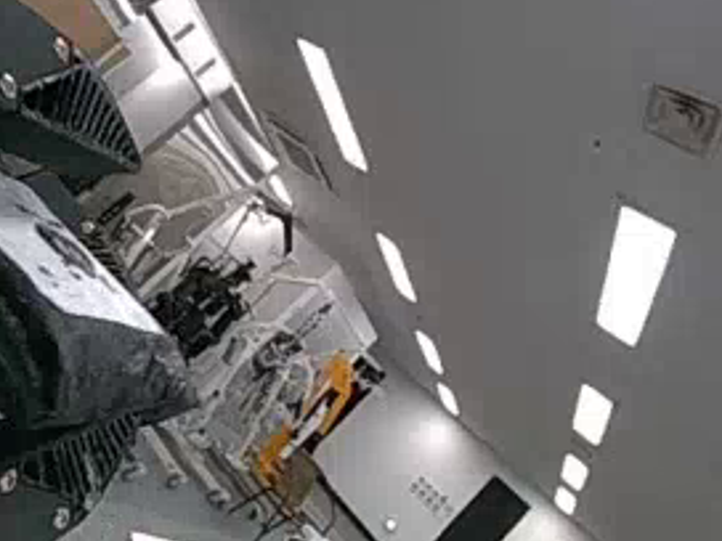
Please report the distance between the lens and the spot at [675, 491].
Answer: About 4897 mm from the camera.
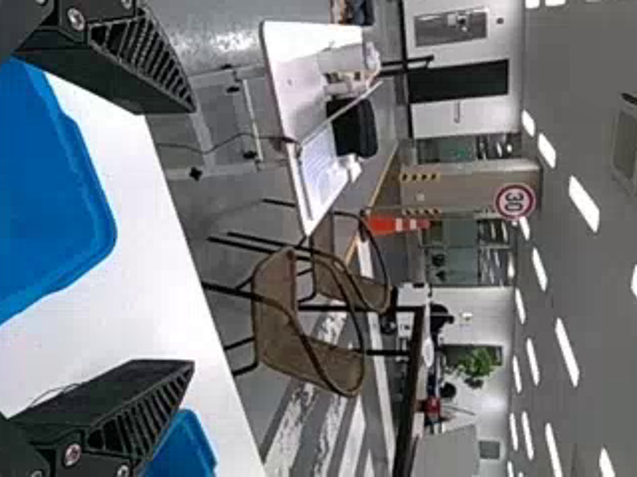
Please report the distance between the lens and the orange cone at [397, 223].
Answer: About 5095 mm from the camera.
